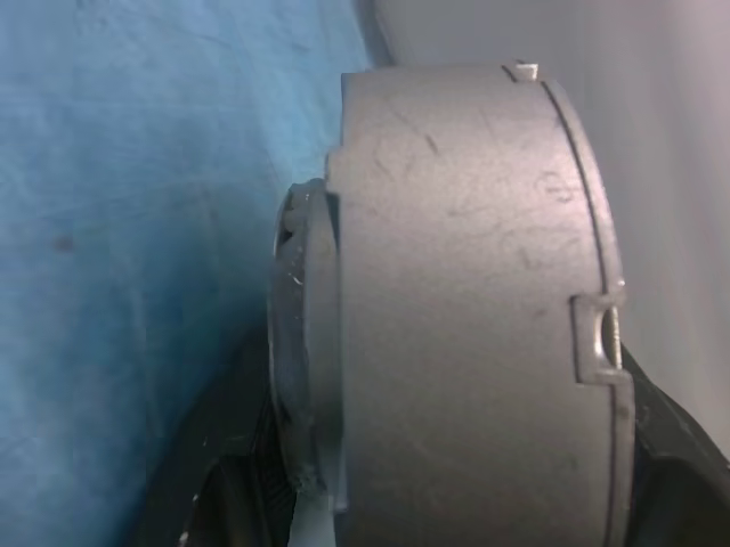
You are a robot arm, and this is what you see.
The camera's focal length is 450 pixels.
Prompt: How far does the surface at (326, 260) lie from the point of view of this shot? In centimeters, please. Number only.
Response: 6.0

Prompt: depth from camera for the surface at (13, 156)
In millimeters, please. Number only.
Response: 74

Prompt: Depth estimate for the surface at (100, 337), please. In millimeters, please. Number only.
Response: 74

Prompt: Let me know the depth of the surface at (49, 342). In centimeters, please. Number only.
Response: 6.8

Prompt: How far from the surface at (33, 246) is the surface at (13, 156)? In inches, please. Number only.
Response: 0.7

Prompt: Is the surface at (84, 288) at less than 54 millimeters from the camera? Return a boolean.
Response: false

